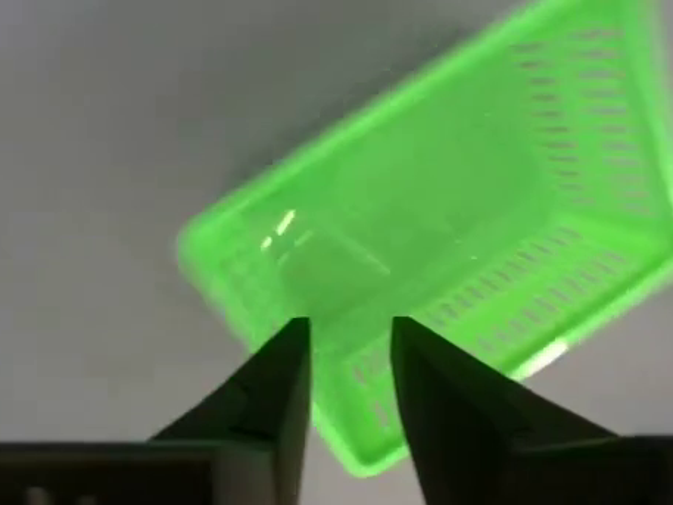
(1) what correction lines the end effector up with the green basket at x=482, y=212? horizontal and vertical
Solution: Right 63mm; up 1mm.
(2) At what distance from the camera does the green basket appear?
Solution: 214mm.
